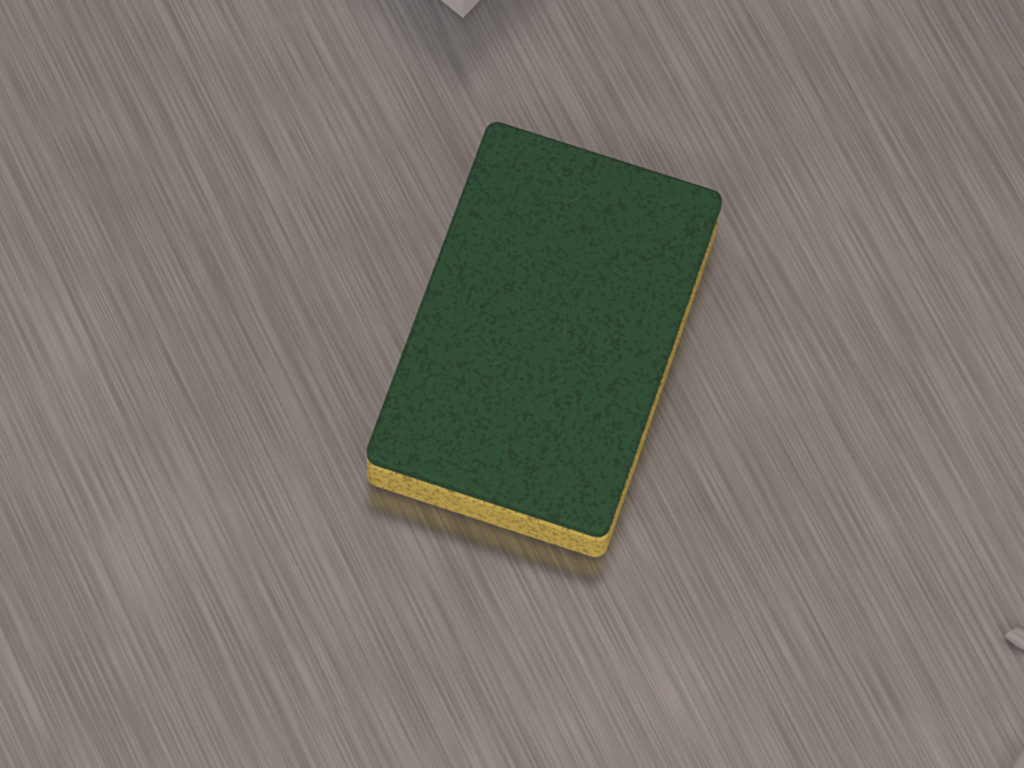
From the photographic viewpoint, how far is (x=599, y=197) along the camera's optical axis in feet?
4.054

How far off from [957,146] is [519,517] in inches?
7.35

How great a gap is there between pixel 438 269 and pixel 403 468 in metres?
0.063

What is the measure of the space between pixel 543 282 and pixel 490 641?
108mm

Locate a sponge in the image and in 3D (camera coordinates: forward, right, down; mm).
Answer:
(544,339), at (1219, 10, -13)

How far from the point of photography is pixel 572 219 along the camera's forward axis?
123.3 cm

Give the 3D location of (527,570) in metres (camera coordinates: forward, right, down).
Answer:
(1.219, 0.005, 0.055)

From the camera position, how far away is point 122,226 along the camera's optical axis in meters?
1.255

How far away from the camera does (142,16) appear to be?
1.281 m

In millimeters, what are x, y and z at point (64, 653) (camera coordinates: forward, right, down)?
(1206, -131, 79)

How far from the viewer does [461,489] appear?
120.2 cm

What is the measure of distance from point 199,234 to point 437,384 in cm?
9.6

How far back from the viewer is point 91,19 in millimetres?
1280

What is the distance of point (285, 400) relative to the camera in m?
1.236

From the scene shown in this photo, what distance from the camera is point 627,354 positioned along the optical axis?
1.218 metres
